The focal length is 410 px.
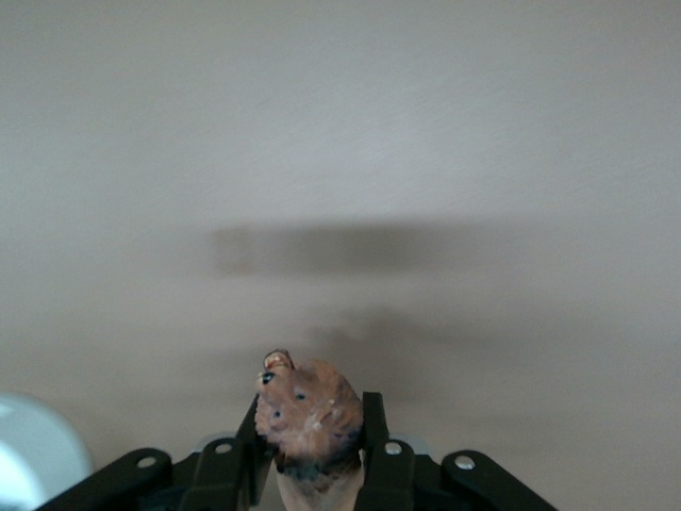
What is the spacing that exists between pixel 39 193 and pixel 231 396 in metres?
0.168

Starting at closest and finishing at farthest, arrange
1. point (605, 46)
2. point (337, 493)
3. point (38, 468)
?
point (337, 493) → point (605, 46) → point (38, 468)

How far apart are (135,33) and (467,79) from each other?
0.605ft

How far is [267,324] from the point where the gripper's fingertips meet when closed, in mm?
95

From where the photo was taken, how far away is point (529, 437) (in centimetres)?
25.1

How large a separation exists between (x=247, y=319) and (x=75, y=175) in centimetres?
13.2

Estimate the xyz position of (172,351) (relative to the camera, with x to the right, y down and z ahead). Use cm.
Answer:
(-10.6, 5.7, 25.5)

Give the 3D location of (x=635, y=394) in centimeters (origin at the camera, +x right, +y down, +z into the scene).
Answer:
(17.4, 8.0, 24.3)

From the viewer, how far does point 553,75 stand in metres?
0.218

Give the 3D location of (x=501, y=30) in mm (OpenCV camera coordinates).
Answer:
(84, -122, 216)

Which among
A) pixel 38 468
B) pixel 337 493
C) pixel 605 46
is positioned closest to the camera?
pixel 337 493

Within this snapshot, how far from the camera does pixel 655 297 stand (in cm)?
23.4

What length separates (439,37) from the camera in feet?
0.717

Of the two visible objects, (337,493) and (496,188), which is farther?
(496,188)

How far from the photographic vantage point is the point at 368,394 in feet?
0.520

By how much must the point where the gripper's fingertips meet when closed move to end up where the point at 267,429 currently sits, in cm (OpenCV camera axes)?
(-1.3, -1.1, -3.9)

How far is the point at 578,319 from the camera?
23.8 centimetres

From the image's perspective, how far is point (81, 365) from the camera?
261 millimetres

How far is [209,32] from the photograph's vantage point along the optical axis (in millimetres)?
224

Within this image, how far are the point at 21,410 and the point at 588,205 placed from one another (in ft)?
1.184

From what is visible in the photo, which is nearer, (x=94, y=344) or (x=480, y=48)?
(x=480, y=48)

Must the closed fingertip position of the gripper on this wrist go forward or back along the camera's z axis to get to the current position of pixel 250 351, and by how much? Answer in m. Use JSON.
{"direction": "forward", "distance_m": 0.088}

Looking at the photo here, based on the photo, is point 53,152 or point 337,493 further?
point 53,152

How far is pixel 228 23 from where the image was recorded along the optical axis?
223mm

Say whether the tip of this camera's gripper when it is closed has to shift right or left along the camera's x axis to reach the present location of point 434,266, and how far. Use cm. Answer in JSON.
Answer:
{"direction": "right", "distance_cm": 6.3}

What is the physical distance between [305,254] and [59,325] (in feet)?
0.537

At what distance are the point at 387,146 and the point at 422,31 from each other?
62mm
